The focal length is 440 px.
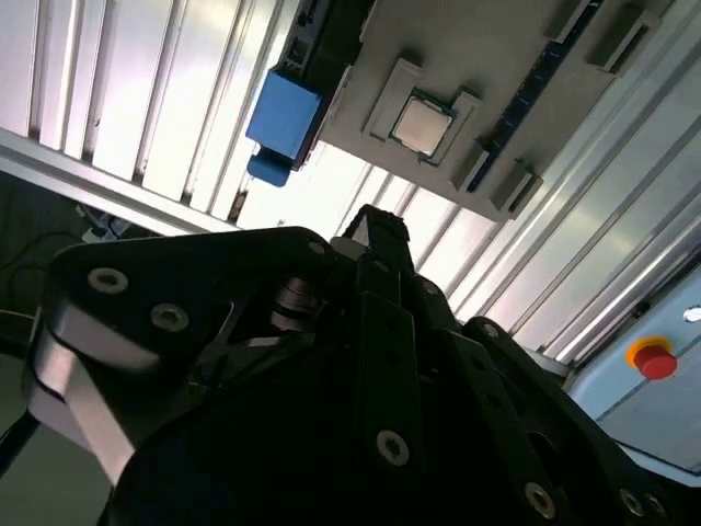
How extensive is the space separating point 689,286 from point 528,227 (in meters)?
0.14

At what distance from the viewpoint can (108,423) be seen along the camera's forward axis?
0.216 ft

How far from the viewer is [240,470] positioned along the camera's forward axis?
59mm

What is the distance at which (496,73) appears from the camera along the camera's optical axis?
0.29m

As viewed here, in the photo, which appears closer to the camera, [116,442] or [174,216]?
[116,442]

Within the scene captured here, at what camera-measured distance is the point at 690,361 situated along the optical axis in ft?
1.26

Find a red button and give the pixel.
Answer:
(654, 358)

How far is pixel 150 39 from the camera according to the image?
0.29 m

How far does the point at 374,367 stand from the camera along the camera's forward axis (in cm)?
7.8

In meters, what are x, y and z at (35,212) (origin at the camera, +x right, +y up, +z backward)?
(-0.931, 0.146, -1.278)

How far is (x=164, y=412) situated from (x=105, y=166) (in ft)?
1.09

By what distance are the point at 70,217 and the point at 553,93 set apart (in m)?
1.38

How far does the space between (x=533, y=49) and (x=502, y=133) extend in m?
0.06

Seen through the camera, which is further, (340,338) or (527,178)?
(527,178)

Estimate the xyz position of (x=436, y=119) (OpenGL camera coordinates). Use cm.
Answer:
(6.0, 9.6, -29.6)

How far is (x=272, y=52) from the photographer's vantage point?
11.60 inches

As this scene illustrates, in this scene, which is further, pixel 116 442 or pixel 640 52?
pixel 640 52

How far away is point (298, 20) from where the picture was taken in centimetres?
14.8
